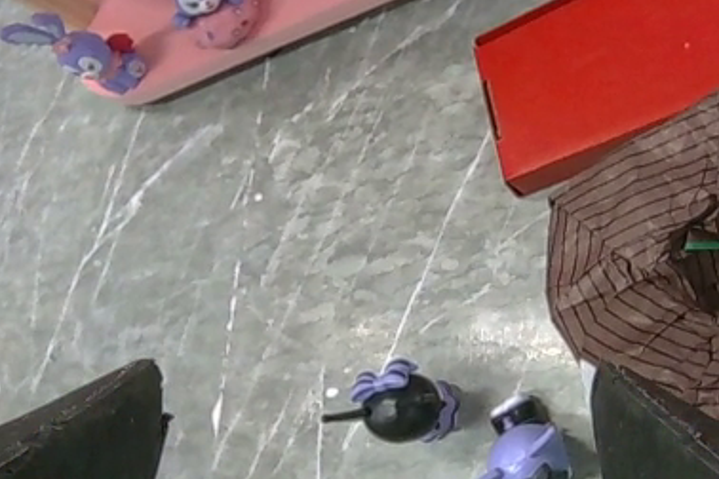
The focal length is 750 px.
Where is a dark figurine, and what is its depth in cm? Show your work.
Position in the image: (529, 459)
Edge pixels: (493, 445), (569, 475)
Span in pixels = sqrt((569 - 493)^2 + (475 - 445)^2) = 82 px
Actual span: about 3.5 cm
Distance from the camera = focal length * actual span / span in pixels = 750 * 3.5 / 82 = 32.0 cm
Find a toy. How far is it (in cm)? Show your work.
Position in the image: (402, 405)
Edge pixels: (383, 440), (407, 360)
Span in pixels = sqrt((407 - 383)^2 + (440 - 360)^2) = 84 px
Actual span: about 3.9 cm
Distance from the camera = focal length * actual span / span in pixels = 750 * 3.9 / 84 = 34.8 cm
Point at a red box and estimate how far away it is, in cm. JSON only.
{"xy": [584, 73], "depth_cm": 35.2}
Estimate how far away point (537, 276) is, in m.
0.371
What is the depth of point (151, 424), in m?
0.142
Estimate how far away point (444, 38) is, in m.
0.432
